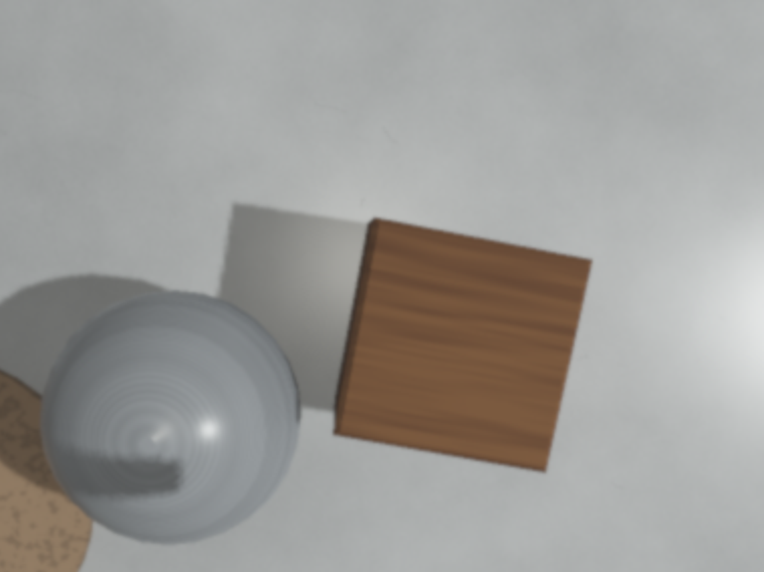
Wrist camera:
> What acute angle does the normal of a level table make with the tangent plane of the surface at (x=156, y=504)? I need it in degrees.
~63 deg
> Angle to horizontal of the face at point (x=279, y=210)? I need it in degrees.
~0 deg
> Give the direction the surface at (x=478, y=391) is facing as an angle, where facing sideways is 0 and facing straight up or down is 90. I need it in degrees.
~90 deg
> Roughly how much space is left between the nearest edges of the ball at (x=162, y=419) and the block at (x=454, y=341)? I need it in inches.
~0.3 inches
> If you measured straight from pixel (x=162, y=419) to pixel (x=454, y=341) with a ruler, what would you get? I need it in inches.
~2.6 inches
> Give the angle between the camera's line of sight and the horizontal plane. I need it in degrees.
~86 deg
